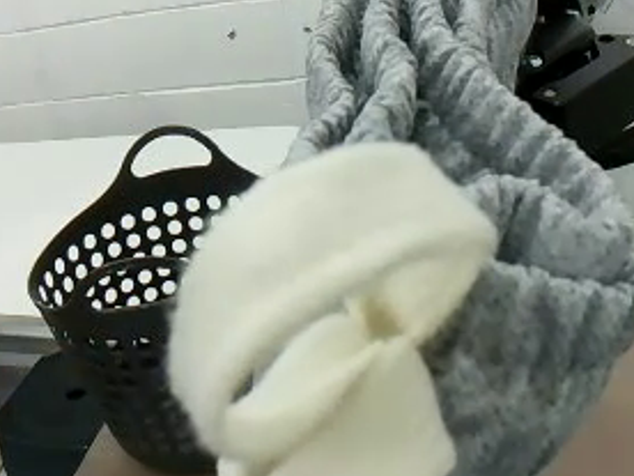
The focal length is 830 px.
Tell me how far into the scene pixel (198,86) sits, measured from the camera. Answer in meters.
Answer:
1.788 m.
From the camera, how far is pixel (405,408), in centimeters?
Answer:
Looks like 6.9 cm.
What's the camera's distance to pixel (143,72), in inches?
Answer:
It's roughly 71.0 in from the lens.
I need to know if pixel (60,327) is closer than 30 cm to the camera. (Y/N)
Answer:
N
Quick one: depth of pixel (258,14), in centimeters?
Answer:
The depth is 167.5 cm.
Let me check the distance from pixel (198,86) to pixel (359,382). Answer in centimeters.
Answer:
It's about 177.4 cm.
